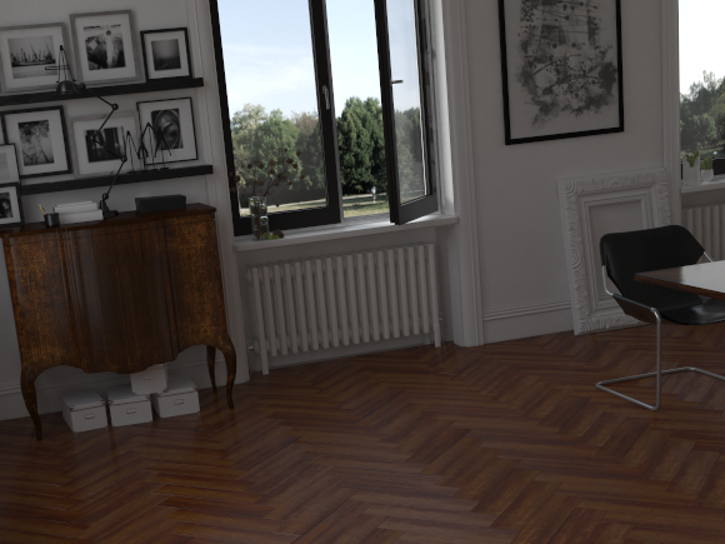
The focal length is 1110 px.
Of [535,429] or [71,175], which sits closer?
[535,429]

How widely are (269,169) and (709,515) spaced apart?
12.9ft

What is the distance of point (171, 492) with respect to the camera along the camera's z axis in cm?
518

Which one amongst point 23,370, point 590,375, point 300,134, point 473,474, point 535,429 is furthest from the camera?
point 300,134

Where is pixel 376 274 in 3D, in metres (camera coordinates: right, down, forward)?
(0.10, 0.02, 7.66)

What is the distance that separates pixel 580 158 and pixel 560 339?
4.11ft

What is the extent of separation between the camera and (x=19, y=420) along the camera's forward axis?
22.0 feet

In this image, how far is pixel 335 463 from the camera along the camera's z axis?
17.8 feet

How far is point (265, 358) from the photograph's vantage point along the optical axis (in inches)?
291

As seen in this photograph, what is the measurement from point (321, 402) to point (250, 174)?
170 cm

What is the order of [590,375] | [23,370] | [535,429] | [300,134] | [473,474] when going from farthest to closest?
[300,134] → [590,375] → [23,370] → [535,429] → [473,474]

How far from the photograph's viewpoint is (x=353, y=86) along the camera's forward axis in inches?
423

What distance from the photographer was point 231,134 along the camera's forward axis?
731 centimetres

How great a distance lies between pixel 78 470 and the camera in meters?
5.62

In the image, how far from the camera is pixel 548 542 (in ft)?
14.1

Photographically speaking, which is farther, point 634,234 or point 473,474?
point 634,234

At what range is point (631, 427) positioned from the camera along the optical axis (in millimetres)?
5663

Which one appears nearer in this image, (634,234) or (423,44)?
(634,234)

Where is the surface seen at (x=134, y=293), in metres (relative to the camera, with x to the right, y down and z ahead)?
(-1.30, 0.12, 6.24)

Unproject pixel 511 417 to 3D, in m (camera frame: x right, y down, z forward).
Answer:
(0.80, 0.78, 5.99)

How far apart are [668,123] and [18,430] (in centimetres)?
487

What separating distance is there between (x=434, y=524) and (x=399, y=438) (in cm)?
123

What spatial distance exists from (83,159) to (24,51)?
2.30 feet
